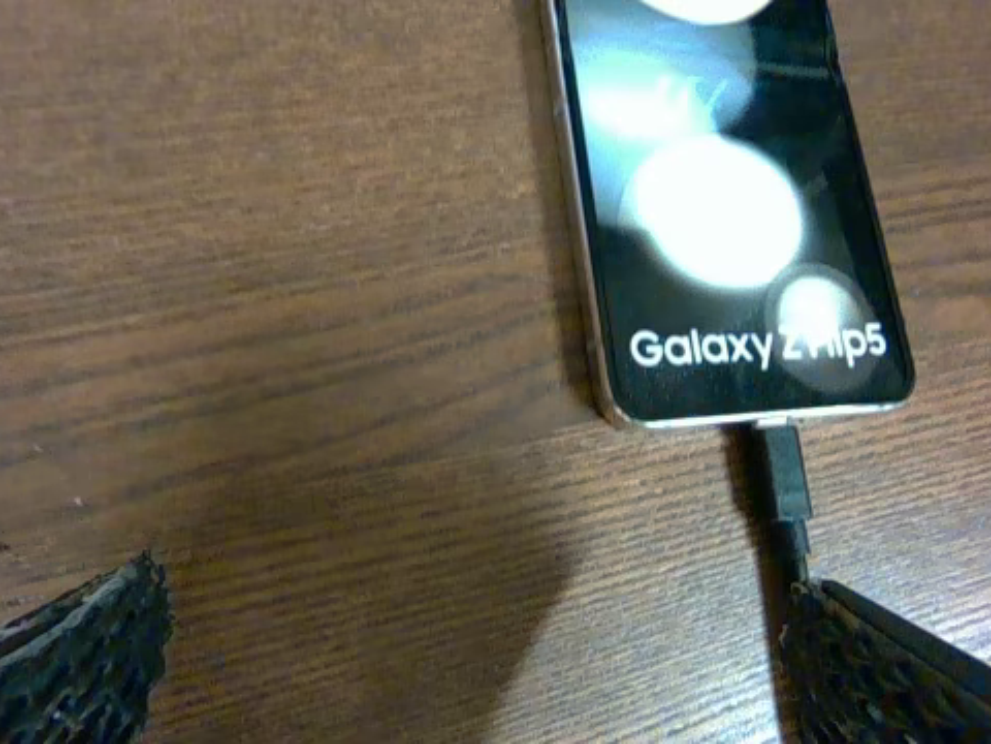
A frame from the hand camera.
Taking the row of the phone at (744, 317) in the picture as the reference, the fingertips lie below it.
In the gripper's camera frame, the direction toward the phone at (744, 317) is up.
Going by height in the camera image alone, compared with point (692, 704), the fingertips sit higher.
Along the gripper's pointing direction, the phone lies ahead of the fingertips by 57 millimetres.
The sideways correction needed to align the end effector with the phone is 53 millimetres to the right.
